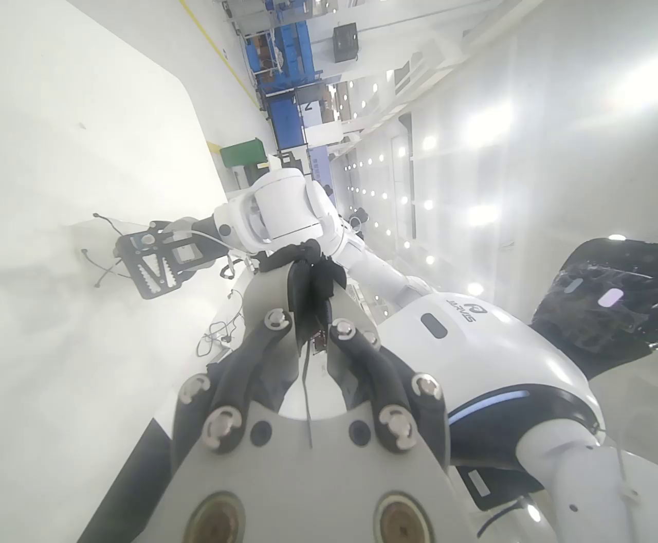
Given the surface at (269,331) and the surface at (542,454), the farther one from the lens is the surface at (542,454).
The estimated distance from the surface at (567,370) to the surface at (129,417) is 63.6 centimeters.
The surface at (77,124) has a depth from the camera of 33.0 centimeters.
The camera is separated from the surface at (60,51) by 32.4 centimeters.
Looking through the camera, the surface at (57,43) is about 32.3 centimeters away.
